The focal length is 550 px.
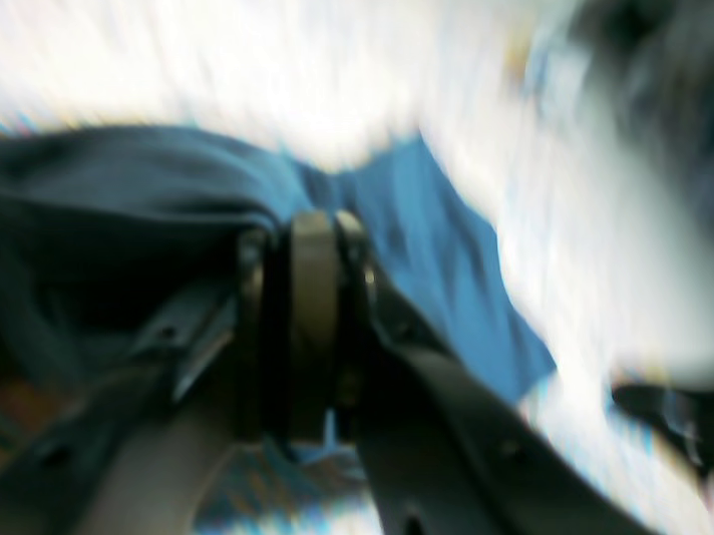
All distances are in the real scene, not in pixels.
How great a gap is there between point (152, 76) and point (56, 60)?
0.072m

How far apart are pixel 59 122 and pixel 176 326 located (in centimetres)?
33.0

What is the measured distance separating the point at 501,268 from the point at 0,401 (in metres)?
0.491

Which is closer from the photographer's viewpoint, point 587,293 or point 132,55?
point 132,55

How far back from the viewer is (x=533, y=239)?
0.681 meters

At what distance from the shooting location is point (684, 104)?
1338 mm

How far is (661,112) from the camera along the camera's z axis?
1285 millimetres

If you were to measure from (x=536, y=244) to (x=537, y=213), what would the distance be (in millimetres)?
58

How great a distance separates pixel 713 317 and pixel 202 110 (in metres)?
0.874

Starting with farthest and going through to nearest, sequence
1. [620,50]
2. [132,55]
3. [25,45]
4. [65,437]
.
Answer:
[620,50]
[132,55]
[25,45]
[65,437]

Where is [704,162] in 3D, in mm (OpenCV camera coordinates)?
(754, -228, 1280)

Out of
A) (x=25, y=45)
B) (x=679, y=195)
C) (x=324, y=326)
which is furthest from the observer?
(x=679, y=195)

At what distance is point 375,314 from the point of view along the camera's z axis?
0.091 m

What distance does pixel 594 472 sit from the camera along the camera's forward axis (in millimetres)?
547

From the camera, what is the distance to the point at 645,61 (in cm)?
134.7

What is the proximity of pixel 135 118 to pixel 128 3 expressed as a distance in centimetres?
12.1

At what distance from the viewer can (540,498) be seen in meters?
0.059

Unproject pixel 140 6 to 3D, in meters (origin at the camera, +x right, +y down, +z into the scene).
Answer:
(-0.182, -0.219, 0.445)

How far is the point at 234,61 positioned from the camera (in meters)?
0.488

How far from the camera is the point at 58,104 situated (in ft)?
1.162

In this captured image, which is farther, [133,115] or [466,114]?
[466,114]

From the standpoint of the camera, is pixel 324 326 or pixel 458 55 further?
pixel 458 55

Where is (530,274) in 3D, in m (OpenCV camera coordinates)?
(0.194, 0.008, 0.642)
